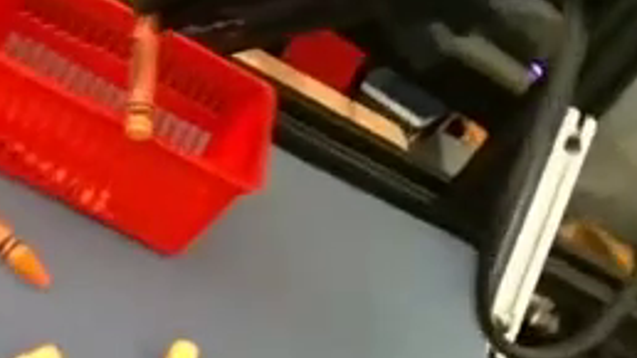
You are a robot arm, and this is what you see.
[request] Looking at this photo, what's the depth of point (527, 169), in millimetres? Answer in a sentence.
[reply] The camera is separated from point (527, 169) by 498 mm.
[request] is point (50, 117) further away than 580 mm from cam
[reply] No
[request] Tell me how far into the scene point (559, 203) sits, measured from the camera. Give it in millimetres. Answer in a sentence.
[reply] Looking through the camera, point (559, 203) is about 491 mm away.
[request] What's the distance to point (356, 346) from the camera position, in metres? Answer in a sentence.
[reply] The z-distance from the camera to point (356, 346) is 0.378 m.
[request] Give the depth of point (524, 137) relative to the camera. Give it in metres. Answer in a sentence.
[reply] In camera coordinates, point (524, 137) has a depth of 0.515 m.
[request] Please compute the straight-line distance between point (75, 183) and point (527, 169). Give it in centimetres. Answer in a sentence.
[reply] The segment joining point (75, 183) and point (527, 169) has a length of 27.7 cm.
